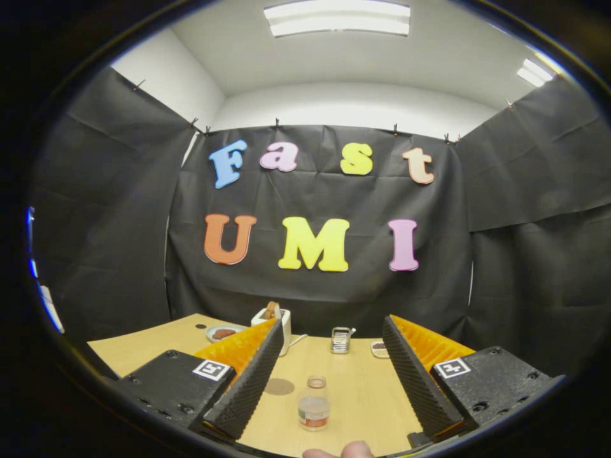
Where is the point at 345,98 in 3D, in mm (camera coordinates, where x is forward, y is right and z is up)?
(1815, 371, 1642)

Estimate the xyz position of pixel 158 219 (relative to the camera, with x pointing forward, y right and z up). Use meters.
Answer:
(1.167, -1.011, 0.088)

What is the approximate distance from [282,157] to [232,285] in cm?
92.5

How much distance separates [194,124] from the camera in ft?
4.747

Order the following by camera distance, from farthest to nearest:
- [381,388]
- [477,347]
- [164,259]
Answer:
[164,259] > [477,347] > [381,388]

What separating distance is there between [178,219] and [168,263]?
0.350 meters

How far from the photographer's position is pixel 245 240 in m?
1.122

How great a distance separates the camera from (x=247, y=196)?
3.969 ft

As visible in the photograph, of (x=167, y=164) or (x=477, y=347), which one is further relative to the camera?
(x=167, y=164)

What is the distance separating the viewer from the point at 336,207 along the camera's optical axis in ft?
3.596

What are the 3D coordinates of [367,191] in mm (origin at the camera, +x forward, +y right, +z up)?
(1098, 337, 239)

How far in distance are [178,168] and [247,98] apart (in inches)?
70.48

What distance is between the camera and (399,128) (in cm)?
125.9

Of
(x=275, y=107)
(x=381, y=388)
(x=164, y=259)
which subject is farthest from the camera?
(x=275, y=107)

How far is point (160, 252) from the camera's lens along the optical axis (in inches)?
44.97

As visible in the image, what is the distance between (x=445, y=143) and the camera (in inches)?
43.45

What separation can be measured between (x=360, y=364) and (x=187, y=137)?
6.676 ft

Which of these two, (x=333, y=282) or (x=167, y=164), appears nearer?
(x=333, y=282)

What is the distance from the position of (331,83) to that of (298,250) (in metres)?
2.400

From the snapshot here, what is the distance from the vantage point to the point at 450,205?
99.3 cm

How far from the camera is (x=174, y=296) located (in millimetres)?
1119

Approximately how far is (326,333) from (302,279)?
0.332 m

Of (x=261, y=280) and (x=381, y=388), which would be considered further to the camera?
(x=261, y=280)
